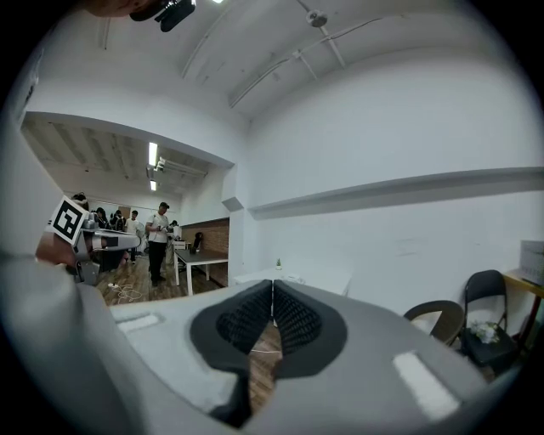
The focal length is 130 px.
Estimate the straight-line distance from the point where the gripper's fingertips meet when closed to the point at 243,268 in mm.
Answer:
1692

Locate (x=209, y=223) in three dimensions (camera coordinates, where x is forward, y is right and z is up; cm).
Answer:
(315.2, -164.0, -18.6)

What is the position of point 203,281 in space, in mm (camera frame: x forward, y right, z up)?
(2635, -1626, -1542)

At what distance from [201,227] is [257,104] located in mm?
3422

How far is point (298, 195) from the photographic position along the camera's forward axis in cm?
122.1

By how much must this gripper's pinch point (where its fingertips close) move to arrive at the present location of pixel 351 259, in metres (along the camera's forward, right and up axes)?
(0.859, 0.687, -0.314)

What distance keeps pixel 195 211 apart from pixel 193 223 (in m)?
0.451

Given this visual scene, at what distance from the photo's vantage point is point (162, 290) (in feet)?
6.094

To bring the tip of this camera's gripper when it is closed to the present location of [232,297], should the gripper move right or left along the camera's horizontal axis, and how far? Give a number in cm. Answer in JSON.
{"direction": "left", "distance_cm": 1.8}

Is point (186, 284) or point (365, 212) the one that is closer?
point (365, 212)

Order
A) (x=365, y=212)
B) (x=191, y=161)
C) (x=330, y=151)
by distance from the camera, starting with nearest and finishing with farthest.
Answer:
(x=365, y=212) < (x=330, y=151) < (x=191, y=161)

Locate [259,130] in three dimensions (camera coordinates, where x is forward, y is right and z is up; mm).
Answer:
(1837, -202, 1401)

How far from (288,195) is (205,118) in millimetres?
1658

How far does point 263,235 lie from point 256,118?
207.6 centimetres

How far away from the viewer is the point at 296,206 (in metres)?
1.425

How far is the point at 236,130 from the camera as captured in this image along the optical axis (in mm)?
1853

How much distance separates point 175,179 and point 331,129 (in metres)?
5.561

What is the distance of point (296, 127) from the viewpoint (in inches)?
52.79

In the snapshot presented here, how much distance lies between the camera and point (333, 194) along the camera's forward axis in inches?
43.50

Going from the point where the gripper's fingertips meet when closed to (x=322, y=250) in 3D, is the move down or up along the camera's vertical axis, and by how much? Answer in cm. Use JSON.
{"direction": "down", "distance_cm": 26.7}

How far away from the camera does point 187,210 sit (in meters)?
4.675

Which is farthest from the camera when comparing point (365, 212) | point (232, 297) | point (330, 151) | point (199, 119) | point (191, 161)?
point (191, 161)

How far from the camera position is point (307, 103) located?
126.5 cm

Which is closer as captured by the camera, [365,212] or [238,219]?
[365,212]

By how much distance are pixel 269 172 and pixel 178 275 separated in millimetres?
3470

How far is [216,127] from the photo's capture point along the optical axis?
158.5 centimetres

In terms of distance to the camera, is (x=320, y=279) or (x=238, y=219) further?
(x=238, y=219)
